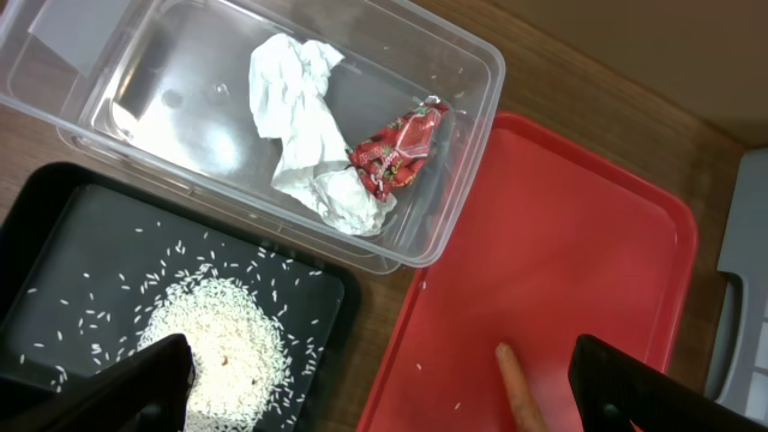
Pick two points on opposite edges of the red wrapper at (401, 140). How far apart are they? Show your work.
True size: about 5.0 cm
Endpoints: (391, 124), (420, 168)
Size in pixels = sqrt((420 - 391)^2 + (168 - 124)^2) = 53 px
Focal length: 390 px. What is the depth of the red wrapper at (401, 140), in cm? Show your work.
Distance from the camera = focal length * true size / size in pixels = 390 * 5.0 / 53 = 36.8 cm
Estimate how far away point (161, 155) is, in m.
0.341
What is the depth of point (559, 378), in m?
0.401
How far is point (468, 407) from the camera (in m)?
0.378
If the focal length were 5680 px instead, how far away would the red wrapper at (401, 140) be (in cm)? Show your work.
Distance from the camera = focal length * true size / size in pixels = 5680 * 5.0 / 53 = 535.8 cm
